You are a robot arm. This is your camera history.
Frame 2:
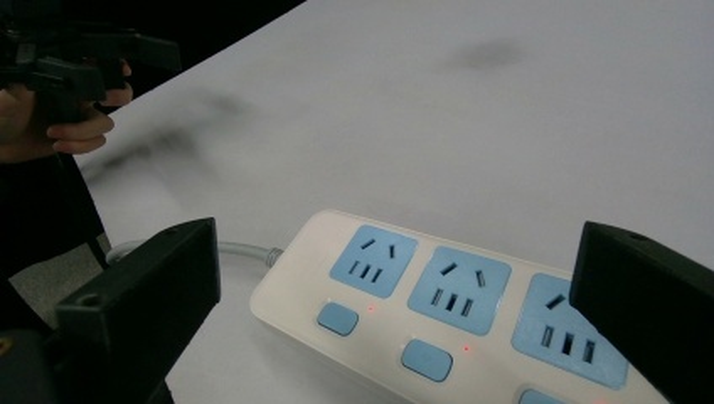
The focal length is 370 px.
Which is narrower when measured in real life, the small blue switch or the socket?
The small blue switch
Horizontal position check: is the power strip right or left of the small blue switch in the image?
Right
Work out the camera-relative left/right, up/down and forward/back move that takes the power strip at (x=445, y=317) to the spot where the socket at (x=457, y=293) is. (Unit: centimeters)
0.6 centimetres to the right, 0.8 centimetres up, 0.5 centimetres forward
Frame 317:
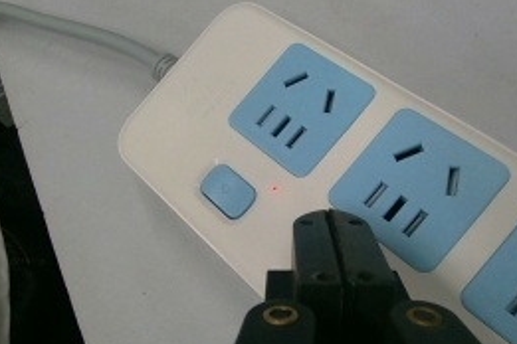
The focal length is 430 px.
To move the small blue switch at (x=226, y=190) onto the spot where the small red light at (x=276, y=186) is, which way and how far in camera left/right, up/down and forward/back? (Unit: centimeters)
1.5 centimetres to the right, 0.1 centimetres up, 0.5 centimetres back
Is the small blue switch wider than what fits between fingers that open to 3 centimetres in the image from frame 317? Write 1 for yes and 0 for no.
0
